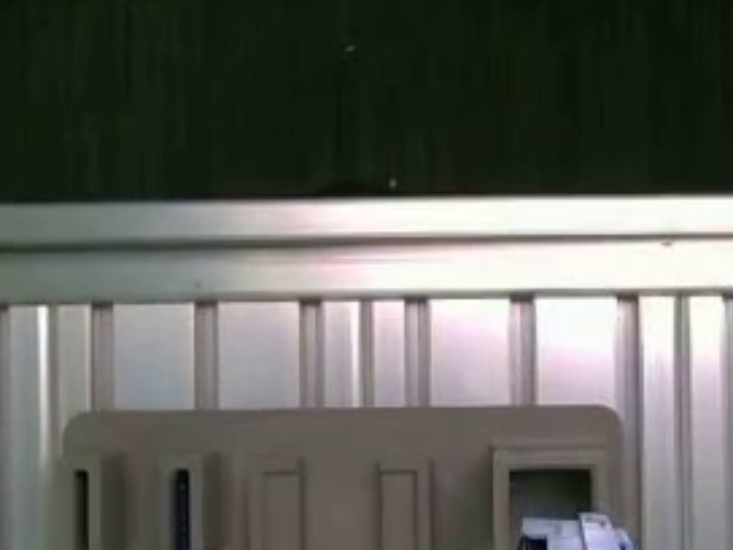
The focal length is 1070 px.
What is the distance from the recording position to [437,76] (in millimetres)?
1227

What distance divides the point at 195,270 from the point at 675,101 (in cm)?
89.4

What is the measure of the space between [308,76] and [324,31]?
2.18 inches

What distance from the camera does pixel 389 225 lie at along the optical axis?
1.329 feet

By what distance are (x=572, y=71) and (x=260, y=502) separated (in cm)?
91.5

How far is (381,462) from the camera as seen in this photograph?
1.261 ft

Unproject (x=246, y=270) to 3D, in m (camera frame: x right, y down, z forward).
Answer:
(-0.043, -0.001, 0.412)

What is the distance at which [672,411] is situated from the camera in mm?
387

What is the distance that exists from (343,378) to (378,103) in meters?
0.86

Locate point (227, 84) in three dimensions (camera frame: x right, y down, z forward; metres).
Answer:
(-0.152, -0.214, 1.261)

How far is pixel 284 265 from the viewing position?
0.41 metres

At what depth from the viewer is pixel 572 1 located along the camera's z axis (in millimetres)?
1210

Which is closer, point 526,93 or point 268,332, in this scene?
point 268,332

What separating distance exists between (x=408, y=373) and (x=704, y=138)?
0.88 meters

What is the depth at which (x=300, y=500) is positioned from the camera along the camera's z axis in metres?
0.39

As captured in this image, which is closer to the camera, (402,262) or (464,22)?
(402,262)

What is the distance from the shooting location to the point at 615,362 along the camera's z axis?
39.1 cm

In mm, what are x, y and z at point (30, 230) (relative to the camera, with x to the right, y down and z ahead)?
(-124, -16, 424)

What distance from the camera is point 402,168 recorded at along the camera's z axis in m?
1.23

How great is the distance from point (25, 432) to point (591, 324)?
21.6 cm
